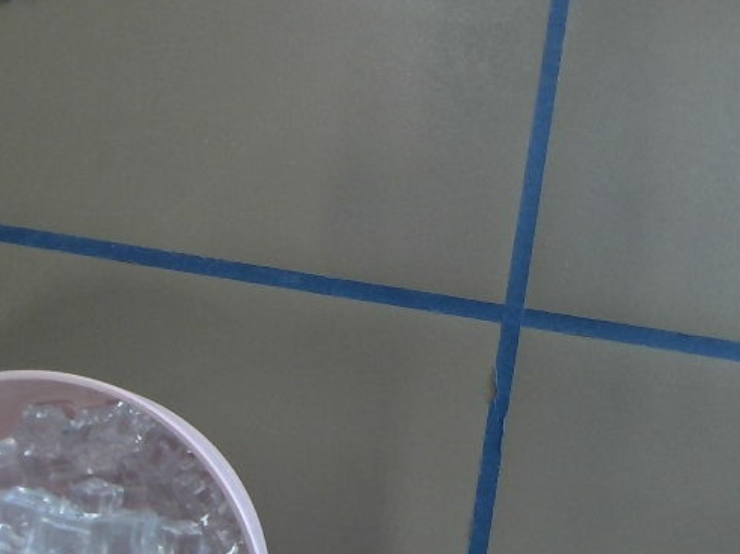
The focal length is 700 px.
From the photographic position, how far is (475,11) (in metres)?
0.39

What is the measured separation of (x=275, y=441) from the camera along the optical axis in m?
0.37

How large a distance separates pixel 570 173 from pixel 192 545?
0.866 feet

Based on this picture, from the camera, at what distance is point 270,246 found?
15.15 inches

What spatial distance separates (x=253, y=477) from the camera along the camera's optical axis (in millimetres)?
373

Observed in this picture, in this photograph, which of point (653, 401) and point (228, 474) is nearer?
point (228, 474)

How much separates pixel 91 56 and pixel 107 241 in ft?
0.36

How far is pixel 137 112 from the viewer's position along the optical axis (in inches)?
15.73

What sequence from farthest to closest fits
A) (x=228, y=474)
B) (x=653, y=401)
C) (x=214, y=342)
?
(x=214, y=342)
(x=653, y=401)
(x=228, y=474)

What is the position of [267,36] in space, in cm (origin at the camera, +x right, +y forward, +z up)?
(-5.9, 39.7, 13.8)

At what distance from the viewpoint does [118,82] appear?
0.40m

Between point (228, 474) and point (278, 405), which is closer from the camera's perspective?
point (228, 474)

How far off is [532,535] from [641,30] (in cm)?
27.8

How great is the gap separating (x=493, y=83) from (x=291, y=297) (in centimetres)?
16.3

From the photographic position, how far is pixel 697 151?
1.207ft

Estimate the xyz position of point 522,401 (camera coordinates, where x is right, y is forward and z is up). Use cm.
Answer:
(8.0, 36.4, -6.5)

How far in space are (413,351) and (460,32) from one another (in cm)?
18.1

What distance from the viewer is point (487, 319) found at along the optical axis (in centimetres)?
37.0

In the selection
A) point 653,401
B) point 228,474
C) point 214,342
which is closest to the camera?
point 228,474

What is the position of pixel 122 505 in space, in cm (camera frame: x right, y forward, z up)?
(-11.6, 34.0, -10.8)

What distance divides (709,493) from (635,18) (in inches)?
10.13

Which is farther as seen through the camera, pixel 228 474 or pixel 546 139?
pixel 546 139

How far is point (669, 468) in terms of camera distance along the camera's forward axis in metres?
0.35
